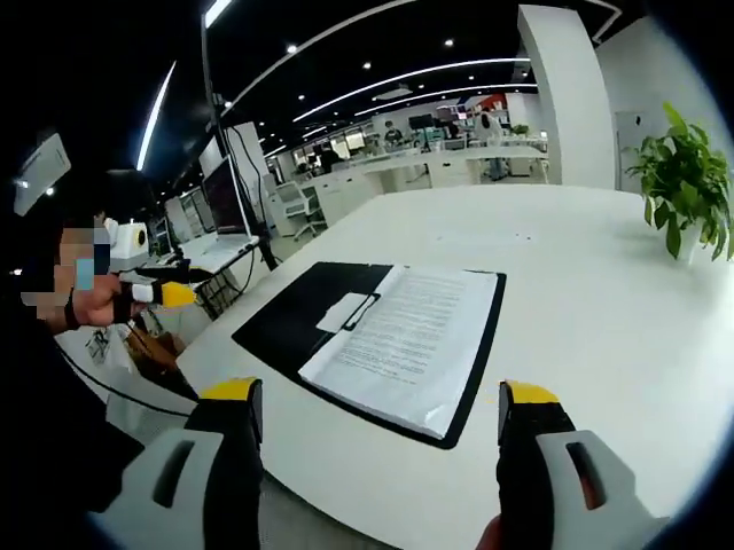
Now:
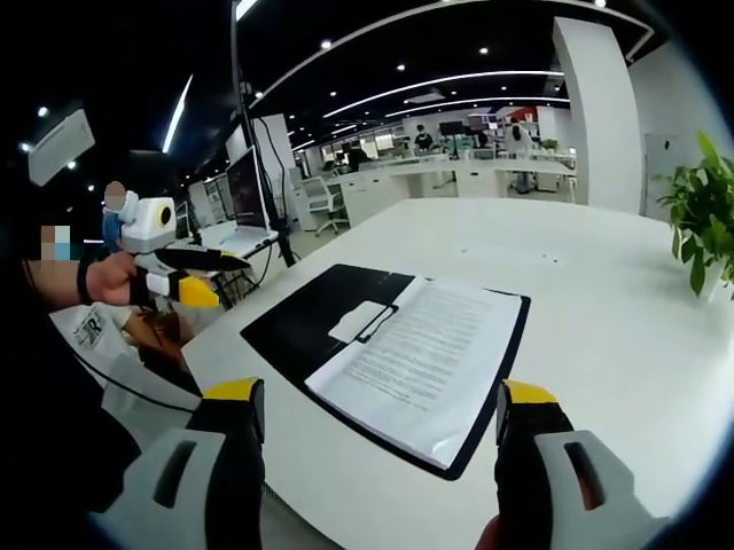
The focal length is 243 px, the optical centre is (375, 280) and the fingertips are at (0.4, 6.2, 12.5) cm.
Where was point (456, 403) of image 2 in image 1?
[443, 374]
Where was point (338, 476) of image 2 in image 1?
[336, 456]
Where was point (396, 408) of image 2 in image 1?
[386, 385]
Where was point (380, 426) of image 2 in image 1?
[372, 404]
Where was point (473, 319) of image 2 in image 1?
[452, 297]
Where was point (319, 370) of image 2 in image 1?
[310, 360]
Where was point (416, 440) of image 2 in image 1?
[408, 412]
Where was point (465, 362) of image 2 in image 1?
[447, 337]
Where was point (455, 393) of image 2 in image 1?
[441, 366]
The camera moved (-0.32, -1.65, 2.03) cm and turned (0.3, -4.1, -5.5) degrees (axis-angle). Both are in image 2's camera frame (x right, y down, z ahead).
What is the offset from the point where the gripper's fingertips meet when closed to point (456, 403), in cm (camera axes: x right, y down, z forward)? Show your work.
Match in image 1: (443, 374)
Lens distortion: too large to triangulate
Depth by eye ≈ 23.3 cm
Right of the camera ≈ 8.9 cm
Down from the camera ≈ 13.5 cm
Offset = (right, down, depth) - fingertips = (8.9, 13.5, 23.3) - (0.4, 6.2, 12.5) = (8.5, 7.3, 10.8) cm
Between the fingers? no
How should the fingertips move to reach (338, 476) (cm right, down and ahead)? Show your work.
Match in image 1: (336, 456)
Lens distortion: too large to triangulate
Depth by eye ≈ 19.1 cm
Right of the camera ≈ -3.9 cm
Down from the camera ≈ 20.5 cm
Offset = (right, down, depth) - fingertips = (-3.9, 20.5, 19.1) - (0.4, 6.2, 12.5) = (-4.3, 14.3, 6.6) cm
Between the fingers? no
